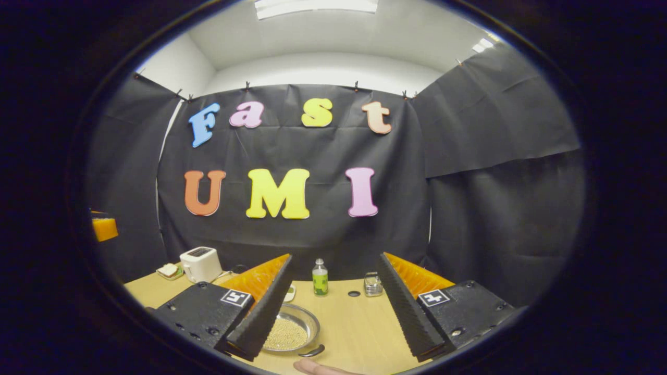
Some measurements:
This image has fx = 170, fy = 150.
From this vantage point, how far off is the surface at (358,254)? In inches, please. 35.5 inches
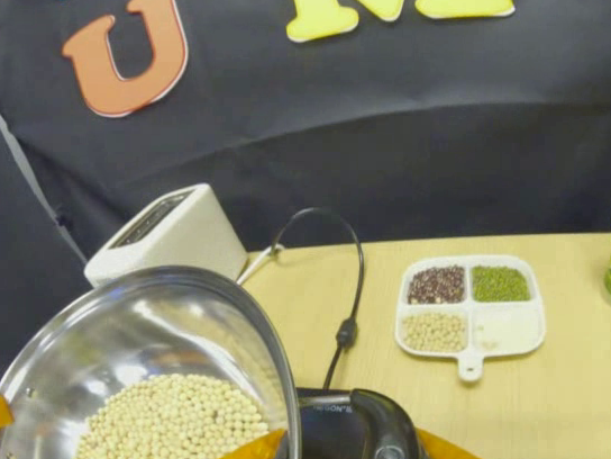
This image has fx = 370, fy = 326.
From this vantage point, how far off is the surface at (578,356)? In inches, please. 10.1 inches
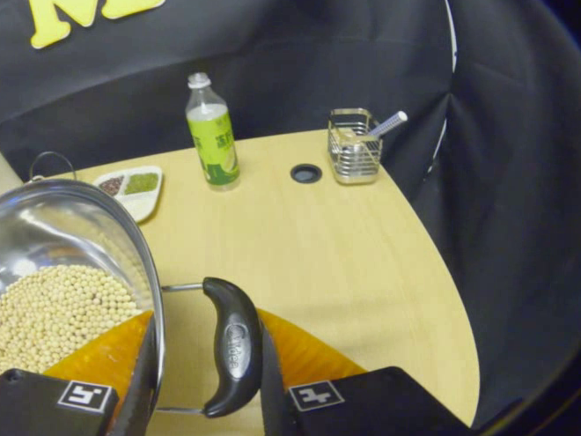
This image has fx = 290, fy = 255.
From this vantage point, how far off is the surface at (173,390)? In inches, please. 9.0 inches
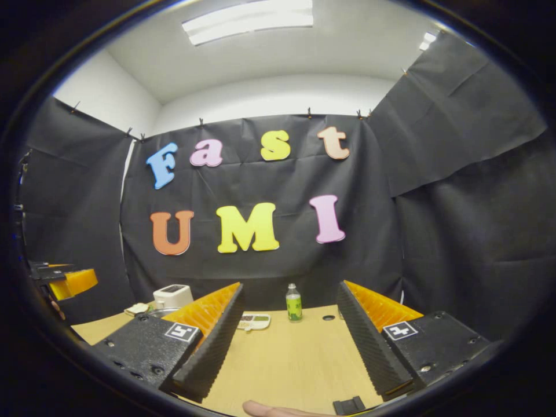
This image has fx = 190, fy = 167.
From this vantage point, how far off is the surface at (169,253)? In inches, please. 38.6 inches
